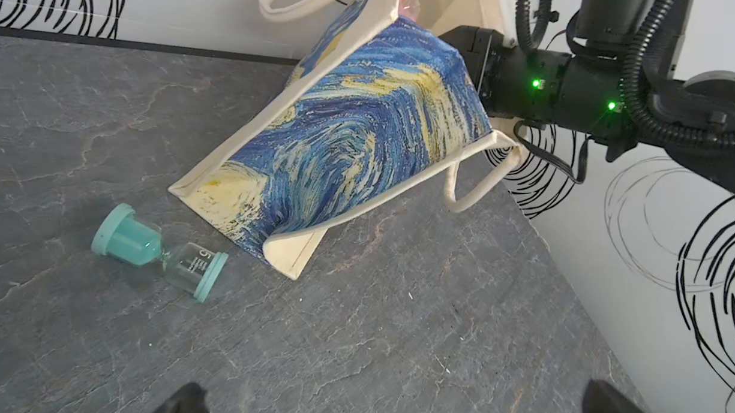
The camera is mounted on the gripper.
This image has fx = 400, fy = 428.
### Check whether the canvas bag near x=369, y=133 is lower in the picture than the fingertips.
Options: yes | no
no

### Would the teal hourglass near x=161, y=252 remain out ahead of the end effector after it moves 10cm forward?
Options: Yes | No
Yes

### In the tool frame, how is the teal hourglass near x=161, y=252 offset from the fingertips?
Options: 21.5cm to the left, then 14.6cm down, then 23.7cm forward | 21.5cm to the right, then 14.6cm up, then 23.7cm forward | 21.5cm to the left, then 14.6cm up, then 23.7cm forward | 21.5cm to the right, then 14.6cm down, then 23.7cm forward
21.5cm to the left, then 14.6cm down, then 23.7cm forward

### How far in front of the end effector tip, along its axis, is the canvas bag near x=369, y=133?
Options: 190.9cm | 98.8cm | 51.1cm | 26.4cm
26.4cm

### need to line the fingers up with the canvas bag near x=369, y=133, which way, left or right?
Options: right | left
left

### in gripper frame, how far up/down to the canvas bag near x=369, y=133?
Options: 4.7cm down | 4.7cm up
4.7cm down

